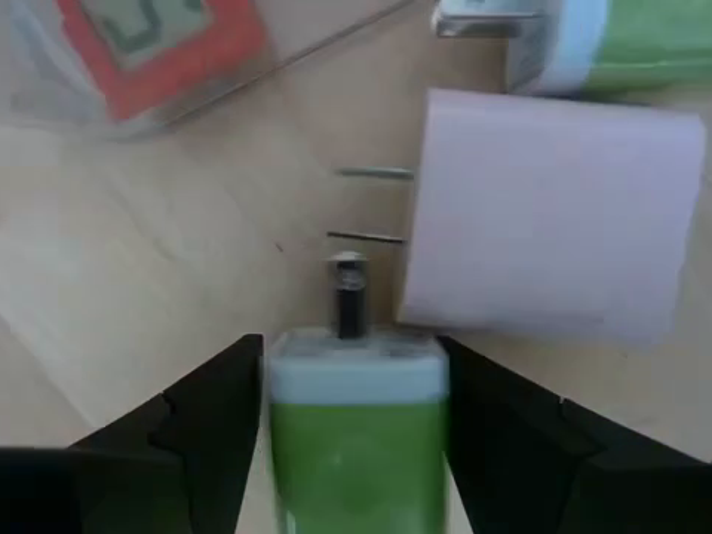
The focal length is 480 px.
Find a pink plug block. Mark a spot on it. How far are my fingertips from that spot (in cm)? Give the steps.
Where the fingertips would meet: pixel (344, 355), depth ≈ 11.0 cm
Pink plug block: pixel (548, 215), depth ≈ 7.9 cm
Ahead = object depth - fingertip depth = 7.9 - 11.0 = -3.1 cm
Right of the fingertips ≈ 3.1 cm
Down from the fingertips ≈ -2.8 cm
Straight-line distance = √(ahead² + right² + down²) = √((-3.1)² + 3.1² + (-2.8)²) = 5.2 cm
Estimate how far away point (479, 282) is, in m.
0.084
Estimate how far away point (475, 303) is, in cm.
8.4
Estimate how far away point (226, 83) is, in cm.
11.2
